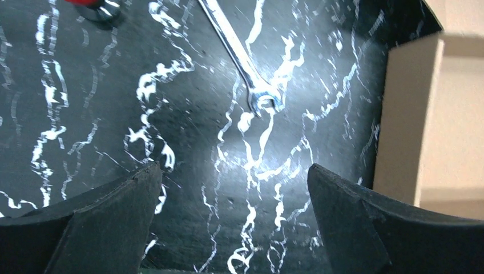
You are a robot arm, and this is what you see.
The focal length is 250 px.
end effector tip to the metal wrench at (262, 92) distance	0.133 m
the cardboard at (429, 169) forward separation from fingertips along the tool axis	0.084 m
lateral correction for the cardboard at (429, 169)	right
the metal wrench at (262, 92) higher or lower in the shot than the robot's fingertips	higher
